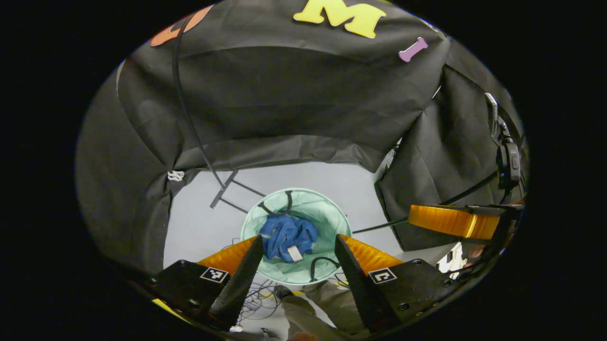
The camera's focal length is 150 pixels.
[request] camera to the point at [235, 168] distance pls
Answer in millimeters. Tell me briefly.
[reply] The point at [235, 168] appears at a camera distance of 974 millimetres.
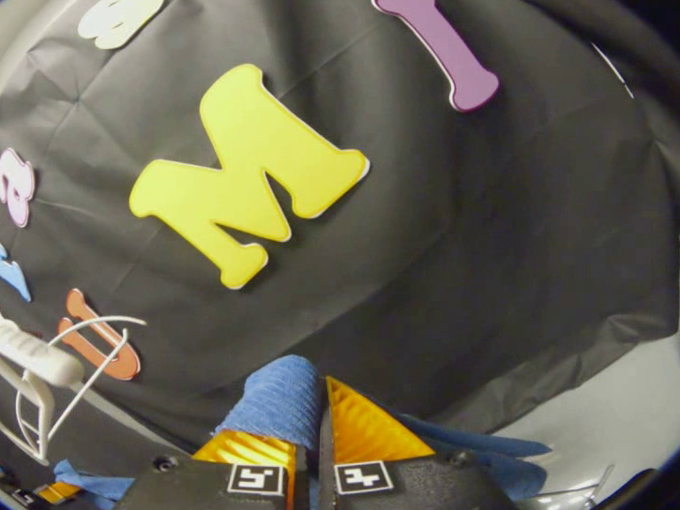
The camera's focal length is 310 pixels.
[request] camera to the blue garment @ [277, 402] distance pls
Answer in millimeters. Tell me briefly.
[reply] The blue garment @ [277, 402] appears at a camera distance of 107 millimetres.
